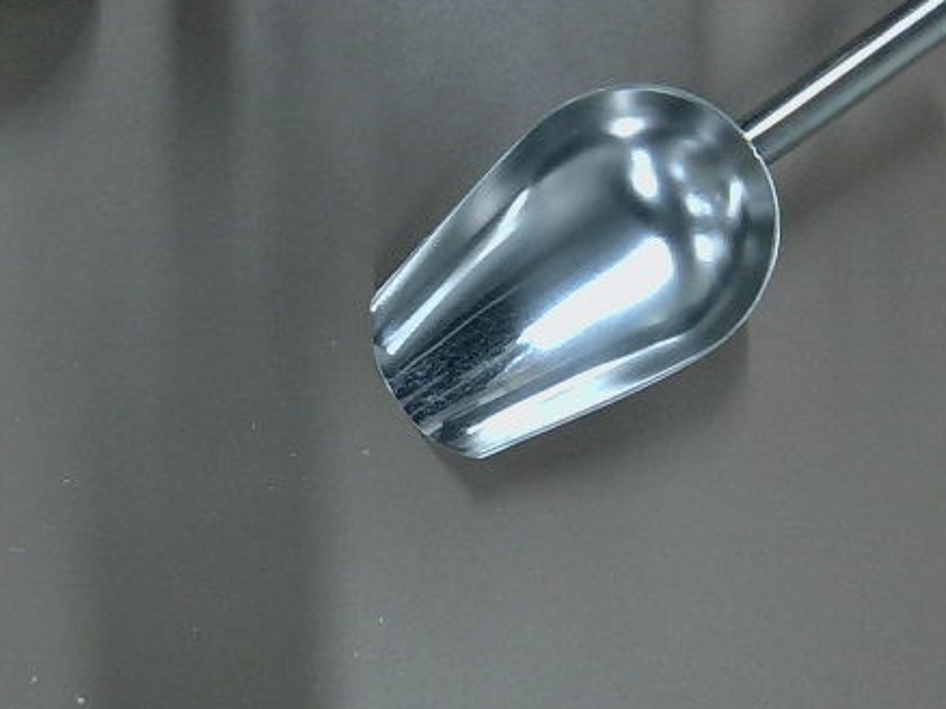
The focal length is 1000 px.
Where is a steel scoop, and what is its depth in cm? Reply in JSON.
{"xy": [610, 253], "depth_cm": 34.1}
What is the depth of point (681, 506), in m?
0.37
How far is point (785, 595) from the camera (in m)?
0.36
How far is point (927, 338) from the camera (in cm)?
36.3
